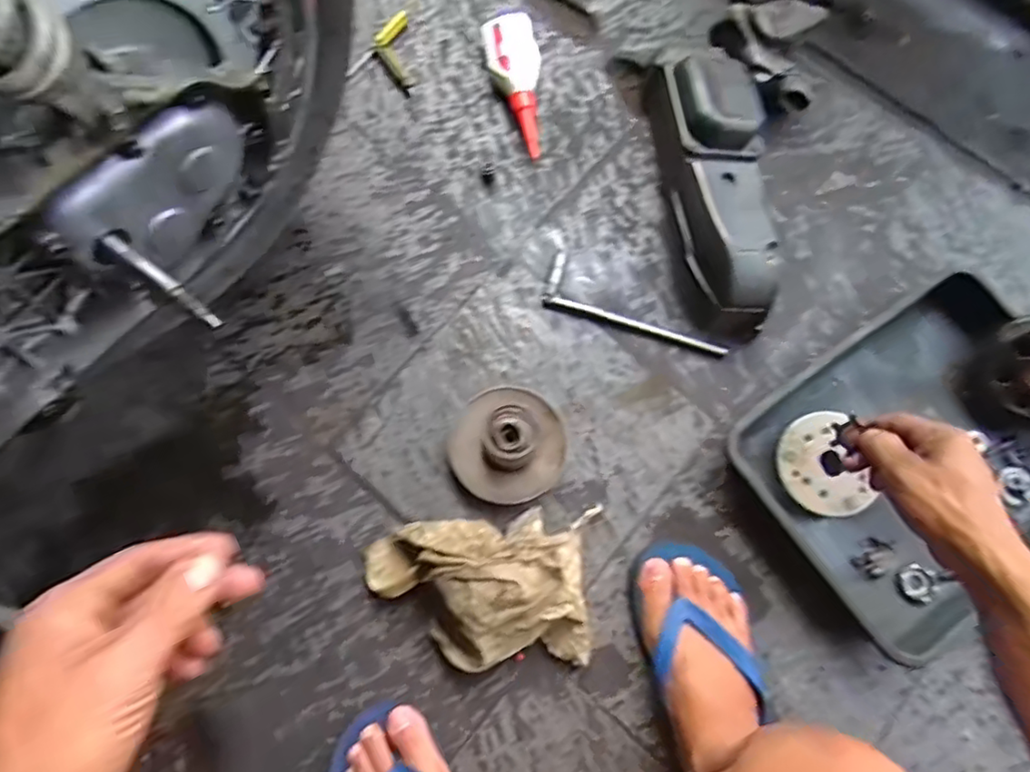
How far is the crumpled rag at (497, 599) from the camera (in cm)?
58.1
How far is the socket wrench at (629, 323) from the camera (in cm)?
69.5
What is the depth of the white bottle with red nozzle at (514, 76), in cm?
76.1
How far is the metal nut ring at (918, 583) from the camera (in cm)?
61.7
